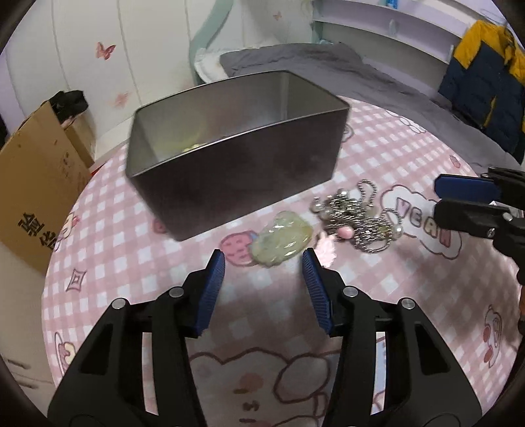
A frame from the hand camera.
Which of the dark metal tin @ (236,177) or the pale green jade pendant @ (281,237) would a compact lightbox more easily hold for photographing?
1. the dark metal tin 2. the pale green jade pendant
=> 2.
Is the statement that the pale green jade pendant @ (281,237) outsizes the dark metal tin @ (236,177) in real life untrue?
1. no 2. yes
=> 2.
